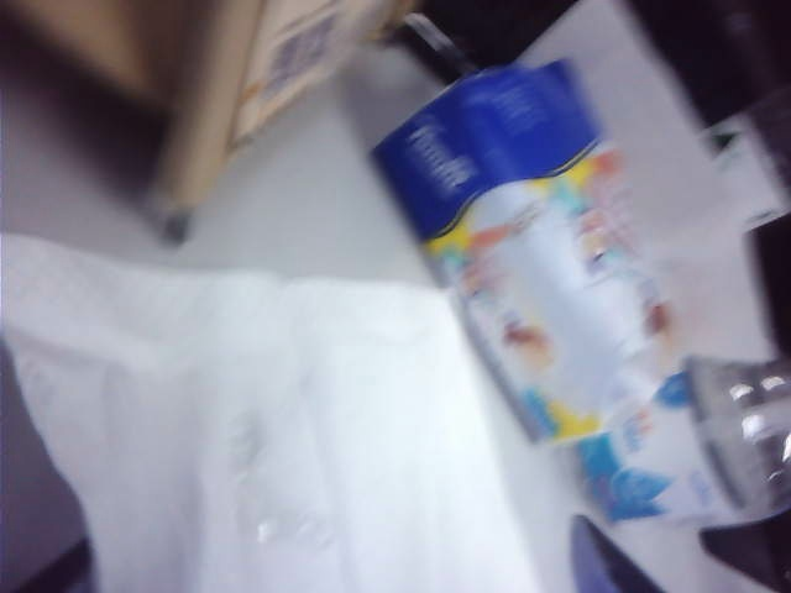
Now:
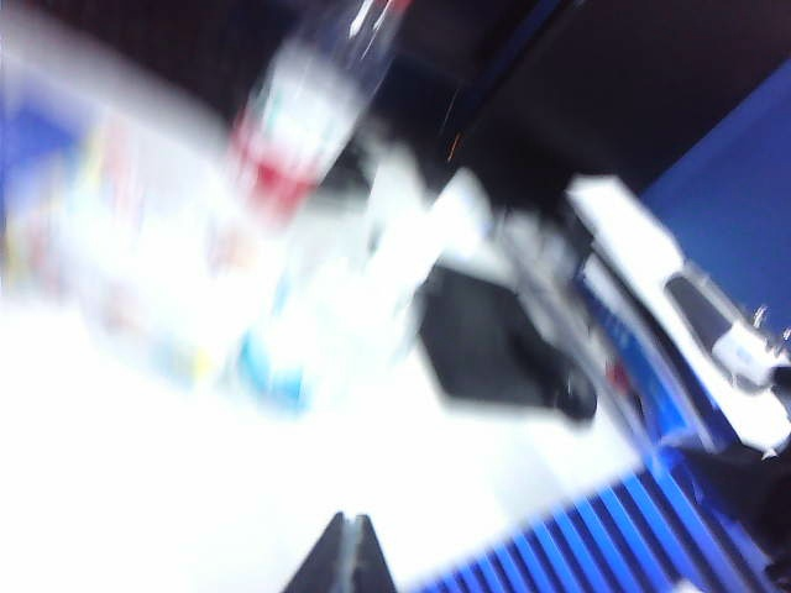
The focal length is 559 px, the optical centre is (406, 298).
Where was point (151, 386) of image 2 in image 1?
[514, 446]
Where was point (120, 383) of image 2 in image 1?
[494, 435]
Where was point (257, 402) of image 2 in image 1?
[583, 495]
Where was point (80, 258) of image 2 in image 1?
[504, 292]
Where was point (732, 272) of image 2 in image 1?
out of view
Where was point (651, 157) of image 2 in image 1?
out of view
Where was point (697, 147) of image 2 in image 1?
out of view
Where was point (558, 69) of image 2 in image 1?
out of view
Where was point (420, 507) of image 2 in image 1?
out of view
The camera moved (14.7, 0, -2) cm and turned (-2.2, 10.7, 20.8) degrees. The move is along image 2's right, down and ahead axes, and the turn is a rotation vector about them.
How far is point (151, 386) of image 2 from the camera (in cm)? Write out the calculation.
Same point in image 1: (514, 446)
Lens distortion: small
With the camera's turn undone = (514, 446) rotated by (2.2, -10.7, -20.8) degrees = (450, 392)
Parallax in x = 450 - 151 = 299 px
Pixels from centre = 450 - 406 = 44 px
Depth = (focal length * move right - pixels from centre * move ahead) / parallax = (559 * 14.7 - 44 * (-2)) / 299 = (8217.3 - (-88)) / 299 = 8305.3 / 299 = 27.8 cm
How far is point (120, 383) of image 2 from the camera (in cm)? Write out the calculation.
Same point in image 1: (494, 435)
Lens distortion: small
With the camera's turn undone = (494, 435) rotated by (2.2, -10.7, -20.8) degrees = (429, 390)
Parallax in x = 429 - 120 = 309 px
Pixels from centre = 429 - 406 = 23 px
Depth = (focal length * move right - pixels from centre * move ahead) / parallax = (559 * 14.7 - 23 * (-2)) / 309 = (8217.3 - (-46)) / 309 = 8263.3 / 309 = 26.7 cm
